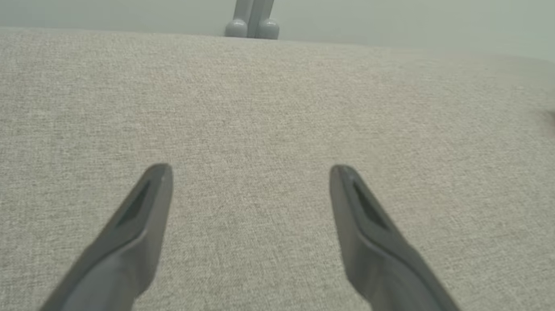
| distance from camera to pixel (287, 81) | 12.0in |
| pixel (279, 218) ↔ pixel (310, 91) distance | 5.2in |
| depth order pixel (43, 179) vs pixel (99, 258) - farther | pixel (43, 179) |
| sensor-to-pixel (543, 309) distance | 8.3in |
| viewer distance to pixel (106, 15) | 22.8in |
| pixel (310, 91) distance from viewpoint | 11.9in |
| true distance pixel (99, 258) to pixel (543, 309) | 8.9in |
